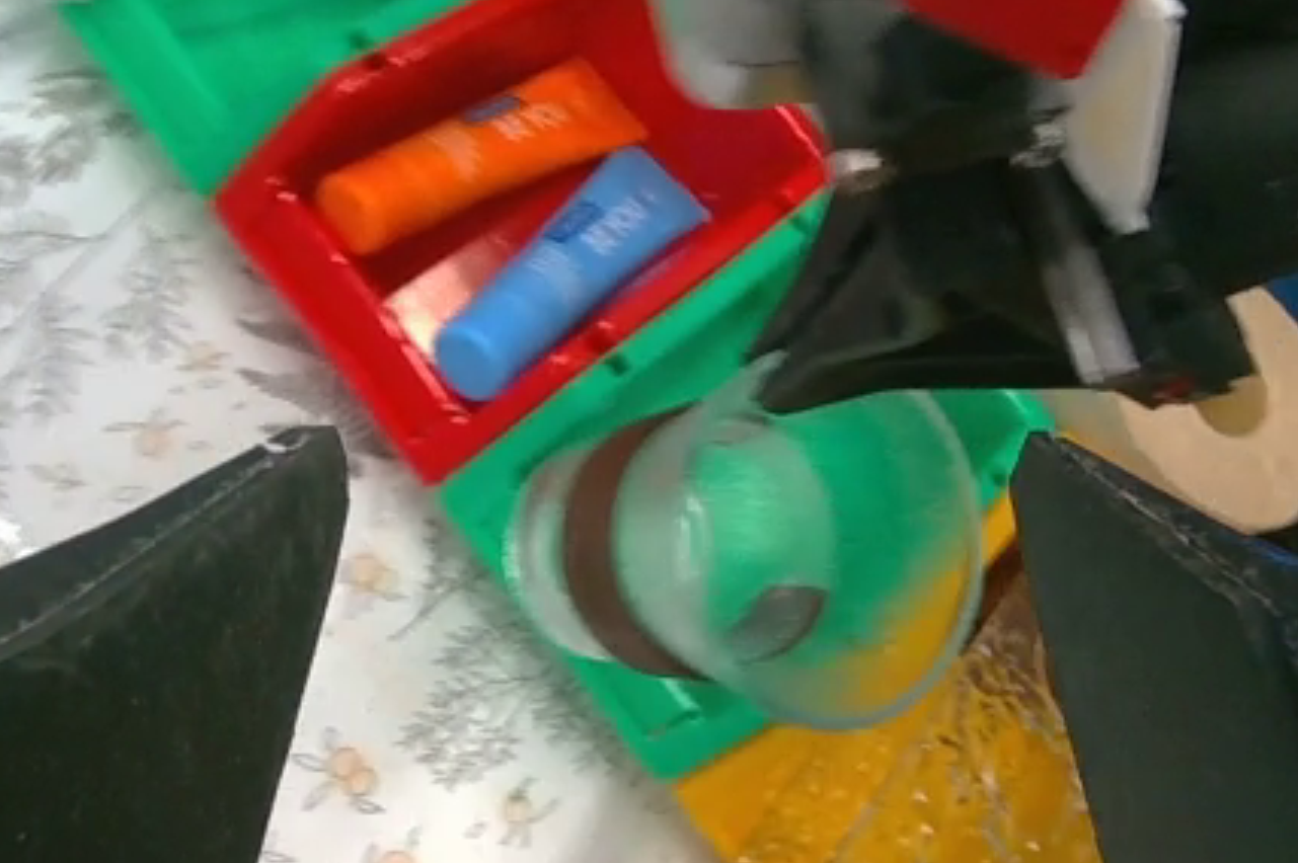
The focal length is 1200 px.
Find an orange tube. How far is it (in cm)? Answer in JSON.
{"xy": [563, 120], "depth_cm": 45.4}
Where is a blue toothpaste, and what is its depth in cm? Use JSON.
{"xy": [630, 211], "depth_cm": 45.1}
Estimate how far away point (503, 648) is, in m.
0.406
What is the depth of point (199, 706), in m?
0.106
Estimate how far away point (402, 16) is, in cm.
38.2
